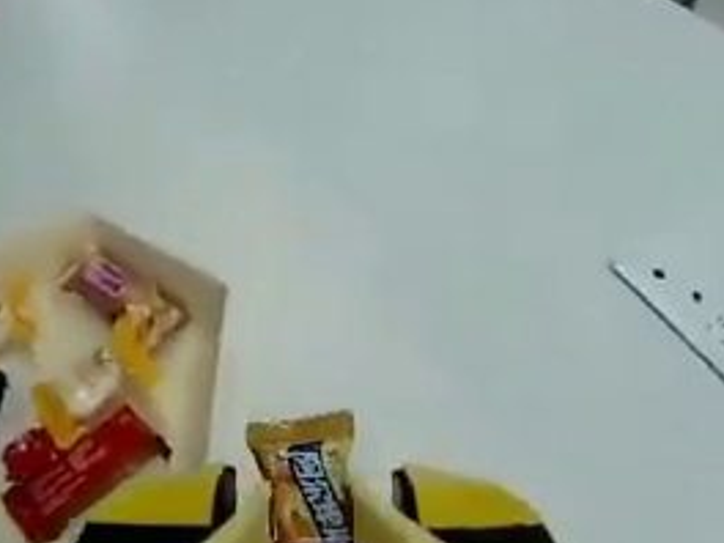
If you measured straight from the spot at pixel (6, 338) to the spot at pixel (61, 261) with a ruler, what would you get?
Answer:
6.2 centimeters
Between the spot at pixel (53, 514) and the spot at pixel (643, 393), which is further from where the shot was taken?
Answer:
the spot at pixel (643, 393)
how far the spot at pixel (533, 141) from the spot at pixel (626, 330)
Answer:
19.5 centimeters
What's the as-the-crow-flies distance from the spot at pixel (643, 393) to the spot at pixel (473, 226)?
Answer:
16.2 centimeters
